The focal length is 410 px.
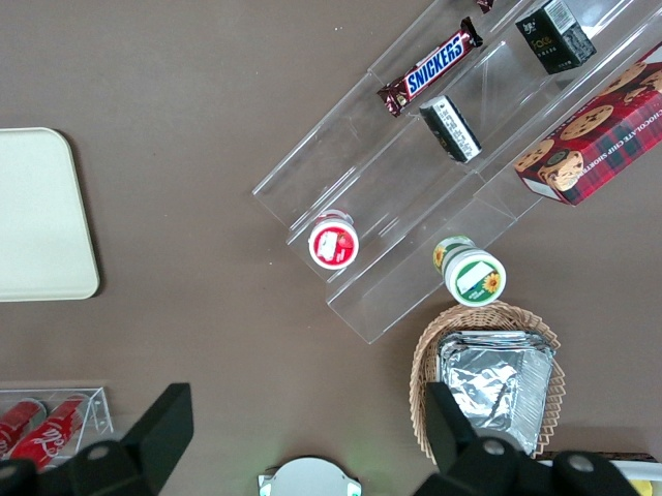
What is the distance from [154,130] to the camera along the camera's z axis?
22.24 inches

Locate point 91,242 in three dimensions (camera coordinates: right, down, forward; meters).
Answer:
(-0.363, -0.004, 0.609)

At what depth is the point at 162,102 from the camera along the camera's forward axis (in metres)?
0.555

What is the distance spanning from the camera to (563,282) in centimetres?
62.3

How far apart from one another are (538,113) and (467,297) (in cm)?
25.8

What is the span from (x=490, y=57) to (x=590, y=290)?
376 mm

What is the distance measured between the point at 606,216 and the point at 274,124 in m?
0.489

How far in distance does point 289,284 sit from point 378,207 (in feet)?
0.586

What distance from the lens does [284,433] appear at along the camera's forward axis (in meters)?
0.705

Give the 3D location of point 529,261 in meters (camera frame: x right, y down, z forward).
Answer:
(0.286, 0.025, 0.614)

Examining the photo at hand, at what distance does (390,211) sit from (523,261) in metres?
0.215

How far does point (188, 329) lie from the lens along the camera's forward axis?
2.137 ft

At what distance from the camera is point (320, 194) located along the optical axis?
0.588 m

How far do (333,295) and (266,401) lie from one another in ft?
0.897

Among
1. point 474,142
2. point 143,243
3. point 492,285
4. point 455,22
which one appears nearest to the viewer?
point 492,285

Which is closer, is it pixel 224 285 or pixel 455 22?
pixel 455 22

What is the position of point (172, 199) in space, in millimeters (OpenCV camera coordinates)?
(-238, -65, 593)

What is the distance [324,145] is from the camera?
567mm

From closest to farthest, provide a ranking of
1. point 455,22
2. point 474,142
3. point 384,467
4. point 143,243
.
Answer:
point 474,142 < point 455,22 < point 143,243 < point 384,467

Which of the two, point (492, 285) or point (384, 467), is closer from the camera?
point (492, 285)

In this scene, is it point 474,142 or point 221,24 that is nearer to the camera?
point 474,142

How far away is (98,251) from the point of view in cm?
61.6

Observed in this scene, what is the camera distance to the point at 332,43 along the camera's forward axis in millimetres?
536
